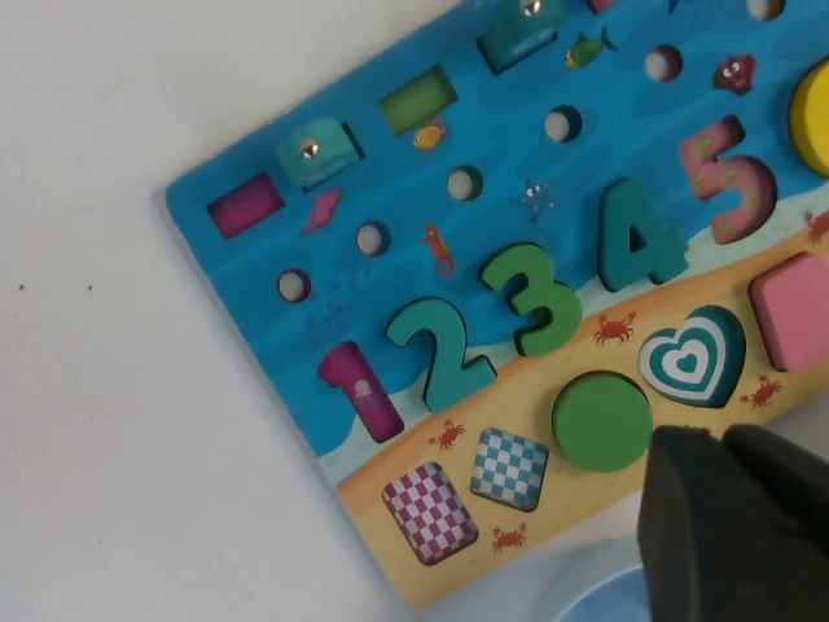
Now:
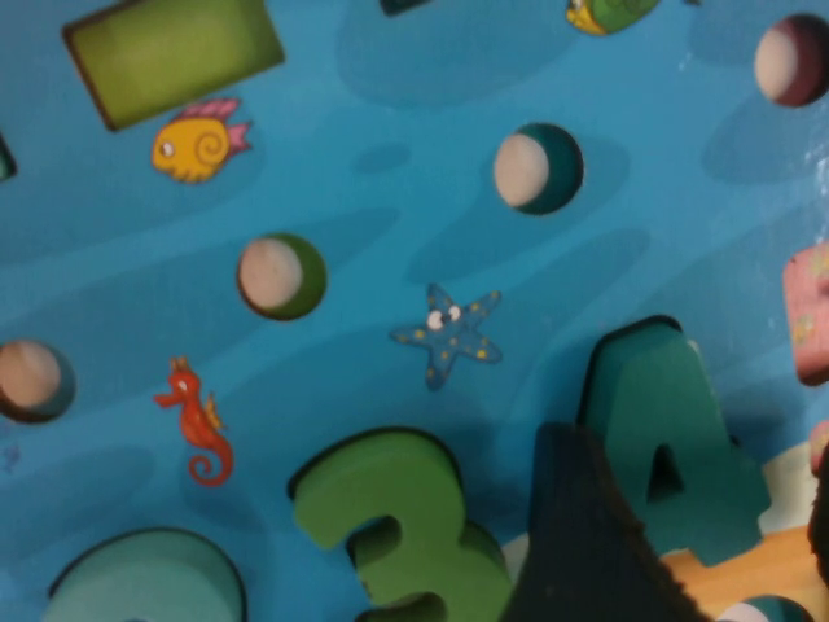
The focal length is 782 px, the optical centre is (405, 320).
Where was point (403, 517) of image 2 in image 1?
[528, 273]
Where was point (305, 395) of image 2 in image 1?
[480, 232]
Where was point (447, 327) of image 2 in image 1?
[535, 194]
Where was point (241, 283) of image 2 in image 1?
[449, 188]
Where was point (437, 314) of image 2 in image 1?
[530, 189]
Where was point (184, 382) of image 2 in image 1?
[431, 232]
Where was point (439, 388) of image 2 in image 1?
[535, 222]
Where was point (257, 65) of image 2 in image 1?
[447, 102]
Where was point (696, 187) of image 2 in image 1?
[631, 121]
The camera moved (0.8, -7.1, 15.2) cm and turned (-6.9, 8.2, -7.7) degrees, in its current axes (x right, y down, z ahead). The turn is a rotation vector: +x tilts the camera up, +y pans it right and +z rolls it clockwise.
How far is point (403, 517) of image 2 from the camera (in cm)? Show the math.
Match in image 1: (528, 273)
Lens distortion: small
With the camera's turn undone = (528, 273) rotated by (6.9, -8.2, 7.7) degrees = (428, 188)
Parallax in y = 188 - 517 = -329 px
Pixels from centre = 188 - 320 = -132 px
Depth = (focal length × move down - pixels from centre × move ahead) / parallax = (782 × (-7.1) - (-132) × 15.2) / (-329) = (-5552.2 - (-2006.4)) / (-329) = -3545.8 / (-329) = 10.8 cm
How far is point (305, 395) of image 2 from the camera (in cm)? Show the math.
Match in image 1: (480, 232)
Lens distortion: small
With the camera's turn undone = (480, 232) rotated by (6.9, -8.2, 7.7) degrees = (386, 139)
Parallax in y = 139 - 395 = -256 px
Pixels from centre = 139 - 320 = -181 px
Depth = (focal length × move down - pixels from centre × move ahead) / parallax = (782 × (-7.1) - (-181) × 15.2) / (-256) = (-5552.2 - (-2751.2)) / (-256) = -2801 / (-256) = 10.9 cm
